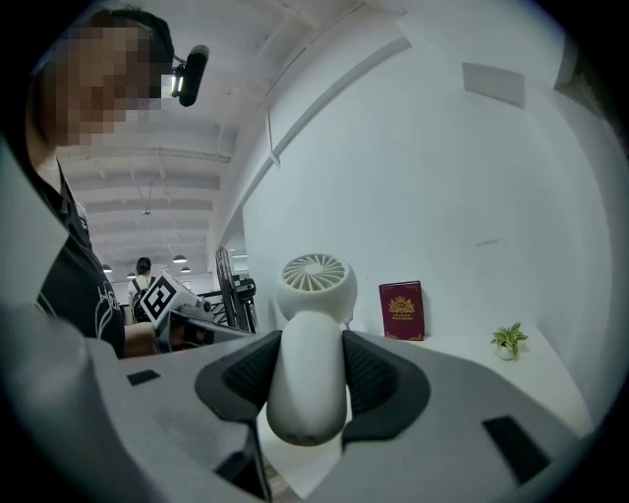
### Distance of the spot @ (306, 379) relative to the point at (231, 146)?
3.154 m

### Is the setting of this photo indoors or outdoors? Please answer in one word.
Indoors

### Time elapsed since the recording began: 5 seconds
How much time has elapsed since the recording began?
A total of 5 seconds has elapsed since the recording began.

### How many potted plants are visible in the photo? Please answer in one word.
One

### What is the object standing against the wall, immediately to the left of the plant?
It is a dark red book with gold markings on its cover.

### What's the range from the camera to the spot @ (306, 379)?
0.072 m

